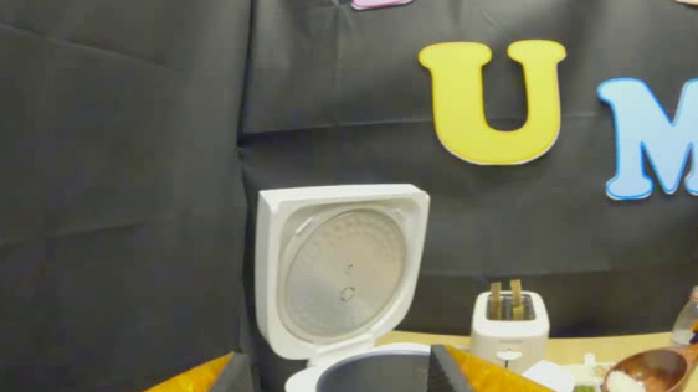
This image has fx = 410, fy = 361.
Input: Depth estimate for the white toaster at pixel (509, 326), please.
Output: The z-distance from the camera to the white toaster at pixel (509, 326) is 61.1 cm.
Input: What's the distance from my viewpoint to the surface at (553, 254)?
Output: Looking through the camera, the surface at (553, 254) is about 83.9 cm away.
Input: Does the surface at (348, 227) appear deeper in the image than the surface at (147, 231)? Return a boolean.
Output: false
